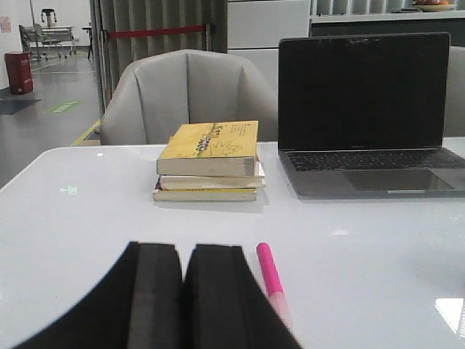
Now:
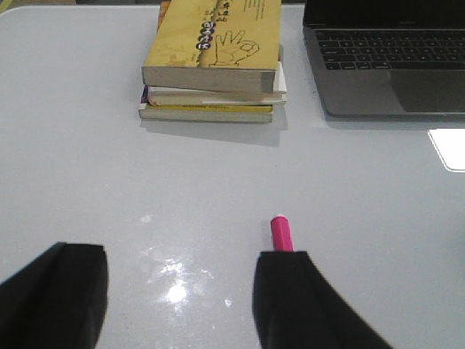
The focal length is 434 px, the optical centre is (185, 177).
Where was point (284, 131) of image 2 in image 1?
[266, 205]
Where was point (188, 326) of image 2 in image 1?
hidden
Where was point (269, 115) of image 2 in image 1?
[253, 194]
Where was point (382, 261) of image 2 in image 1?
[347, 271]
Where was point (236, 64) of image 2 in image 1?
[225, 155]
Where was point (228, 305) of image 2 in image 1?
hidden
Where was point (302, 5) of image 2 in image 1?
[276, 142]
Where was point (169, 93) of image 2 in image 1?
[176, 179]
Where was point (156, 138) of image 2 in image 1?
[166, 211]
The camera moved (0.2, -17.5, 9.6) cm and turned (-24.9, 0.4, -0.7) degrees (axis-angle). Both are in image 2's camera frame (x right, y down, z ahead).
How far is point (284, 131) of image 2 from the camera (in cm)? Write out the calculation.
Same point in image 1: (266, 205)
Lens distortion: small
With the camera's turn undone = (266, 205) rotated by (24.9, -0.4, 0.7) degrees = (269, 10)
Parallax in y = 10 − 131 = -121 px
Pixels from centre = 10 − 177 = -167 px
Depth = (focal length × move down − pixels from centre × move ahead) ÷ parallax = (434 × (-17.5) − (-167) × 9.6) ÷ (-121) = (-7595 − (-1603.2)) ÷ (-121) = -5991.8 ÷ (-121) = 49.5 cm
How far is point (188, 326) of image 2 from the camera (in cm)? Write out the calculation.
Same point in image 1: hidden, so can't triangulate
Estimated depth ≈ 33.4 cm
